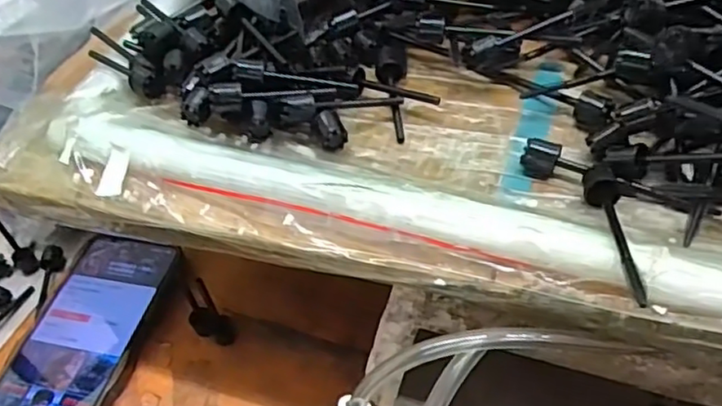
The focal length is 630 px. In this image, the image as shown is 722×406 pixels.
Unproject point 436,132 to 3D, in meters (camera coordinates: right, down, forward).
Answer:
(0.039, -0.035, 0.331)

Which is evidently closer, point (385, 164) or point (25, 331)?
point (385, 164)

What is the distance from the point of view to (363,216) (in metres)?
0.276

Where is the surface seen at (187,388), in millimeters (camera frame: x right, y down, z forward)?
(-109, 116, 385)

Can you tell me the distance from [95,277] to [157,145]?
0.541 ft

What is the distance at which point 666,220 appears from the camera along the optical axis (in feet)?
0.897

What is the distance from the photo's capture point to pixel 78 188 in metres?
0.321

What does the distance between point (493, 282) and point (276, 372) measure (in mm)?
192

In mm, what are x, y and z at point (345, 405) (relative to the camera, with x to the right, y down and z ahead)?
(-7, 85, 257)

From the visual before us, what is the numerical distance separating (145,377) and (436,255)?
228 mm

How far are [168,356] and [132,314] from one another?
0.040 metres

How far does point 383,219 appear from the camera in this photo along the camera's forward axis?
0.274 m

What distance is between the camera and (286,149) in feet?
1.050

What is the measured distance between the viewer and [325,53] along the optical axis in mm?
364

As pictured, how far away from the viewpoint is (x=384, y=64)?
35.2 cm

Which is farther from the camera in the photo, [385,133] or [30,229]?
[30,229]

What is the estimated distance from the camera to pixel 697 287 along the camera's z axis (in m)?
0.233

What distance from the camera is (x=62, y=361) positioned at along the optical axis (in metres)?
0.392

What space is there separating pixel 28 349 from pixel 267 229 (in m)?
0.220

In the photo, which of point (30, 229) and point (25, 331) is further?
point (30, 229)

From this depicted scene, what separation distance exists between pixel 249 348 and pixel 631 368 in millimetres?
233

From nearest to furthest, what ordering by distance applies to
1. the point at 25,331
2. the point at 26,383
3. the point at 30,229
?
the point at 26,383 < the point at 25,331 < the point at 30,229

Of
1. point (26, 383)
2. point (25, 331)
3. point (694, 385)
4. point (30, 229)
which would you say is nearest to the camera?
point (694, 385)
